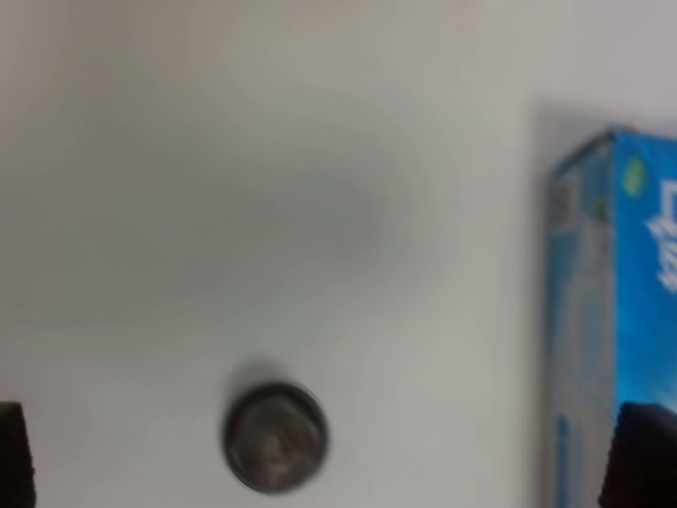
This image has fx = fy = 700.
Q1. Is the Darlie toothpaste box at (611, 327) positioned less than 7 cm from the arm's fingertips? (Y/N)
A1. N

